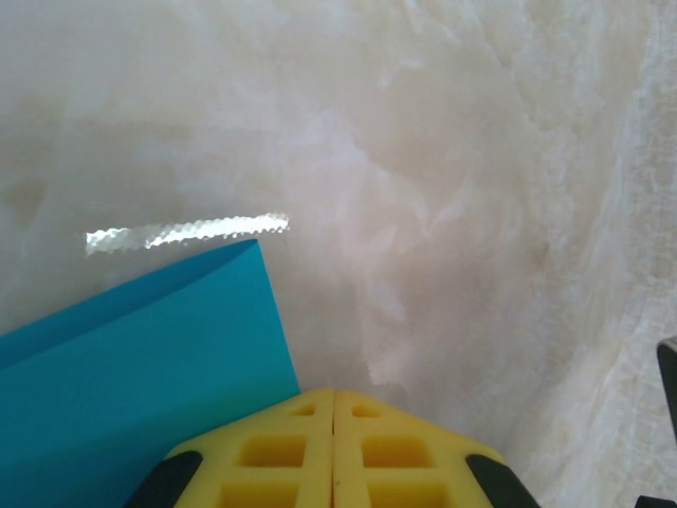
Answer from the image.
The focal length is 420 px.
delta depth the surface at 585,255 vs the surface at 209,58? Report lengths in centimetres. -> ~11.6 cm
What's the camera's distance to the surface at 19,460? Report lengths in centimetres. -> ~5.5 cm
How far does the surface at 627,255 lie from the point of view of this shot? Report lengths in centimetres. -> ~22.7 cm
How far are the surface at 316,221 and the surface at 436,129 from each other? Report lengths in centimetres. -> ~4.7 cm
Range to the surface at 651,56? Report lengths in centimetres. -> ~21.7 cm
Which would the camera see as farther away: the surface at 316,221 or the surface at 436,129? -> the surface at 436,129
